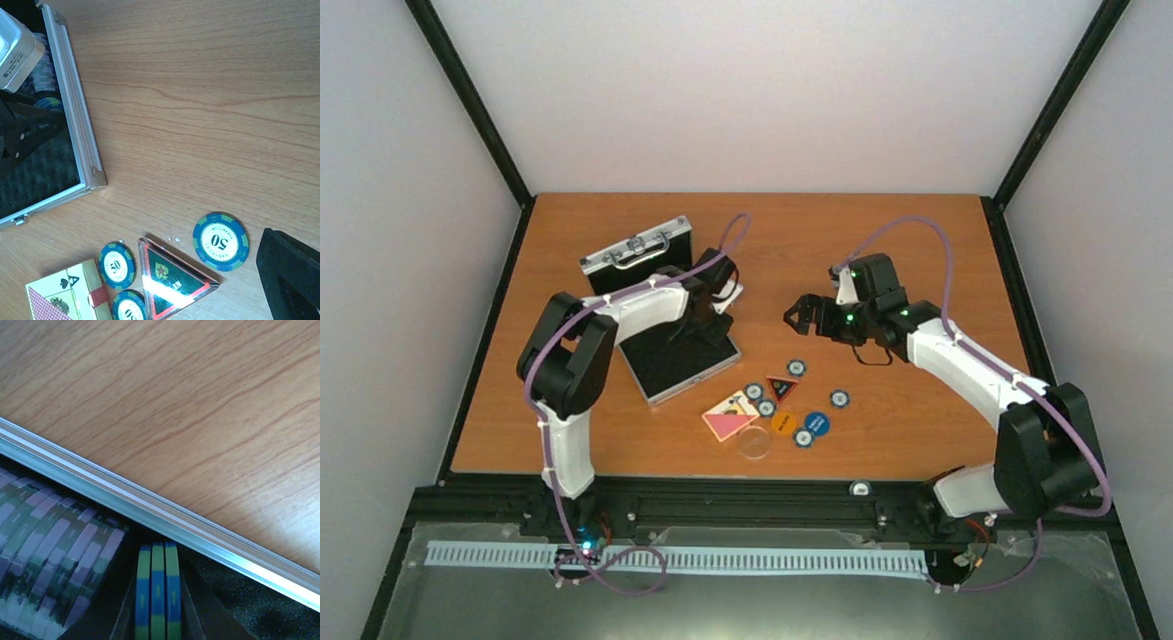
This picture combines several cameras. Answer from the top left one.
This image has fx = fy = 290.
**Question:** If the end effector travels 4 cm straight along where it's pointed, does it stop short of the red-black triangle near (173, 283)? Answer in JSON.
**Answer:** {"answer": true}

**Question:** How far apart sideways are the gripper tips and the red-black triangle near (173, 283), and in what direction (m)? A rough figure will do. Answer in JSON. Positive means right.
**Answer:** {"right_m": 0.04}

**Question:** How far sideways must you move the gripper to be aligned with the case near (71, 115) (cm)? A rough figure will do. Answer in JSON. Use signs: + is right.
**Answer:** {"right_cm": -5}

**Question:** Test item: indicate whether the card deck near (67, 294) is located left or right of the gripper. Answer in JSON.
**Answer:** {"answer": "left"}

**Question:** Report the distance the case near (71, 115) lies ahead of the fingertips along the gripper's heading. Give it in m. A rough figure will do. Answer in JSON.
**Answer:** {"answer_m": 0.18}

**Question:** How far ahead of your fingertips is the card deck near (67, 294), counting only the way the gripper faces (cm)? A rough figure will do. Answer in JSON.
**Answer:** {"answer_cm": 10}

